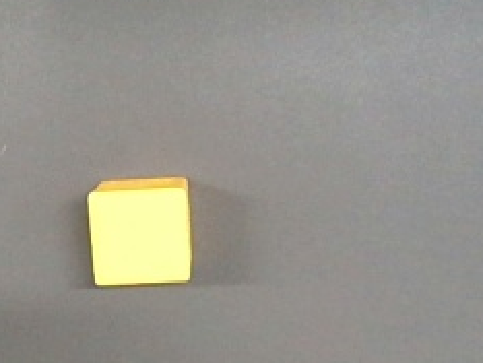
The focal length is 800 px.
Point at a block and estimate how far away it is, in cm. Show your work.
Location: (141, 238)
Opposite edges: (137, 181), (143, 284)
Size in pixels = sqrt((143 - 137)^2 + (284 - 181)^2) = 103 px
True size: about 5.3 cm
Distance from the camera = focal length * true size / size in pixels = 800 * 5.3 / 103 = 41.2 cm
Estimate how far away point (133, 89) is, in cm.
44.3
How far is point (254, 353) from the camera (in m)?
0.475
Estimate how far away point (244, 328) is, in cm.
47.2
